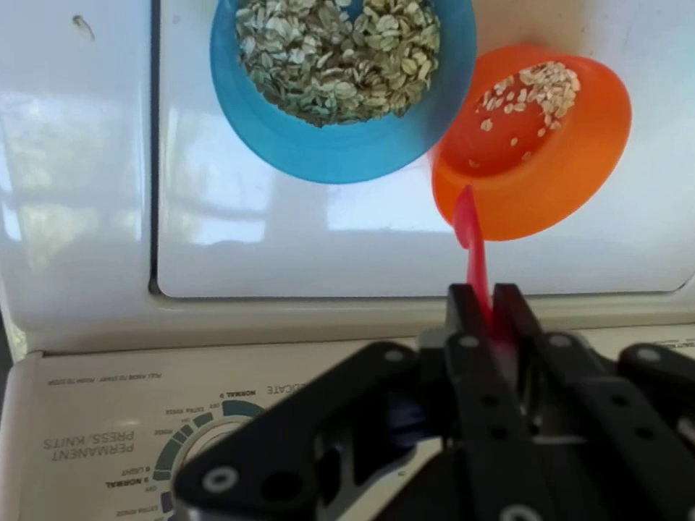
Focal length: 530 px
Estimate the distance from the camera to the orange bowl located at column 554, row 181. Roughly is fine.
The depth is 13 inches.
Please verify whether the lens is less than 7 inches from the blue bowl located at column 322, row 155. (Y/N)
N
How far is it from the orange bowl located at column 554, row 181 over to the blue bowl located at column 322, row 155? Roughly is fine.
About 6 inches, straight-line.
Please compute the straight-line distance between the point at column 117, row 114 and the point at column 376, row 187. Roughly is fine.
Just about 6 inches.
